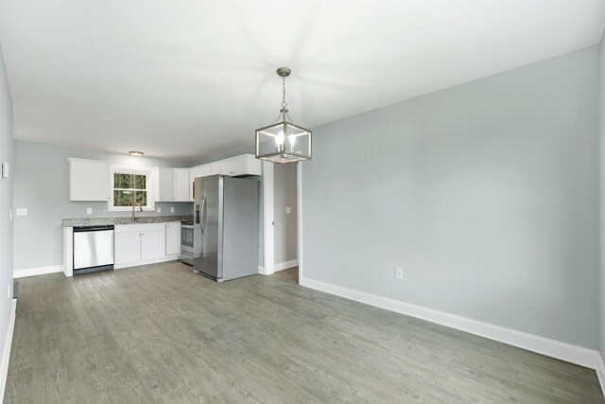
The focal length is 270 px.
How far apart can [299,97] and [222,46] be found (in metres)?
1.15

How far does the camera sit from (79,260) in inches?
193

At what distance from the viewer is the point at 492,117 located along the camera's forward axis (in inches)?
100

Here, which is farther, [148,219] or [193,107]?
[148,219]

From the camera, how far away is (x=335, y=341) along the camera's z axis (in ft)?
8.30

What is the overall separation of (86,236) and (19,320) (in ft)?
7.51

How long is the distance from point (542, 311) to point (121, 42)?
13.1 feet

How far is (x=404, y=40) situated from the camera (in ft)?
6.59

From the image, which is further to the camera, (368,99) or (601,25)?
(368,99)

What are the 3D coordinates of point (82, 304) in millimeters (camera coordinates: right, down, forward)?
(-2822, 1311, 3467)

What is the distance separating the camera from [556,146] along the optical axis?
7.32ft

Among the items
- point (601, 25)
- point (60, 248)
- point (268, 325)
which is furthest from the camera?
point (60, 248)

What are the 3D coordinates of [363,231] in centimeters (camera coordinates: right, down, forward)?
(79, 38, 350)

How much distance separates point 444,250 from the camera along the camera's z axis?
2.83m

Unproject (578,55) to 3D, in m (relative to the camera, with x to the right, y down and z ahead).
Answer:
(2.19, -1.17, 2.15)

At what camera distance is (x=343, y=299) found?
3635mm

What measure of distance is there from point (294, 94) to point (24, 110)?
338cm

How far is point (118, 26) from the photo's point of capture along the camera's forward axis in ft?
5.99

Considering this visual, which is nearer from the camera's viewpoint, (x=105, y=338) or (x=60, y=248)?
(x=105, y=338)

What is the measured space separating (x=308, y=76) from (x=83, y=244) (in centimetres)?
511

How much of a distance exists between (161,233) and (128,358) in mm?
4039

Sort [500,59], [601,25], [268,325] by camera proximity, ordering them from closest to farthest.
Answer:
[601,25]
[500,59]
[268,325]

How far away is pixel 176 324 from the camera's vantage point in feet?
9.41
